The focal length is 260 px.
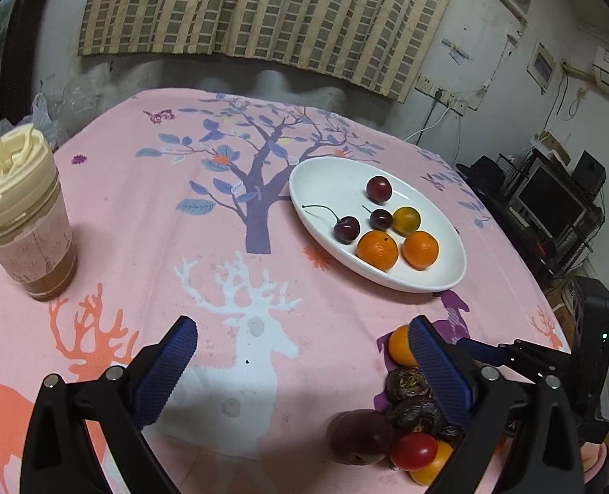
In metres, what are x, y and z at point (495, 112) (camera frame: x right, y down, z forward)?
(1.077, -0.759, 1.023)

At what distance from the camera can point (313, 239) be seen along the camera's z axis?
0.277 m

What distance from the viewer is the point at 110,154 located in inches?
10.75

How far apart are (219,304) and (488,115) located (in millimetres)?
1591

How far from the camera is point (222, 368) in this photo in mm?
160

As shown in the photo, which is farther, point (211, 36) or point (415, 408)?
point (211, 36)

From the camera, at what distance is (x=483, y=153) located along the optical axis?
1.199 m

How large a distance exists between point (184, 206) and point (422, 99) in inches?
47.87

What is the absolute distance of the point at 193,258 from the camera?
0.707 ft

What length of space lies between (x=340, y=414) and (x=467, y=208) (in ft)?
1.709

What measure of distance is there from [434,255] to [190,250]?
0.263 meters

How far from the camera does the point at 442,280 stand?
0.925 feet

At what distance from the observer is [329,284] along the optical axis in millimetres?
242

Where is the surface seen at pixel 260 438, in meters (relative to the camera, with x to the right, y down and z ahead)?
(-0.028, 0.123, 0.133)

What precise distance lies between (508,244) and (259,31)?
97.0 cm

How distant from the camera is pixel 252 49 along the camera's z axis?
2.281ft

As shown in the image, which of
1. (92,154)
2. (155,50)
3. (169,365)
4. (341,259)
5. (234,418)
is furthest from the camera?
(155,50)

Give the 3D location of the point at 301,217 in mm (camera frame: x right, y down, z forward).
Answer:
(-3, -29, 257)

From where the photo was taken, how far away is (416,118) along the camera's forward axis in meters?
1.077

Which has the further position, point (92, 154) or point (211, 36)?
point (211, 36)

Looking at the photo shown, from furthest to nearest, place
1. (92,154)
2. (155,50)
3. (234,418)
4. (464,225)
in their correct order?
(155,50) → (464,225) → (92,154) → (234,418)

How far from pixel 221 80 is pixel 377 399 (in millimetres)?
1127

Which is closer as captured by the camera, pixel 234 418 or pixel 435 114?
pixel 234 418
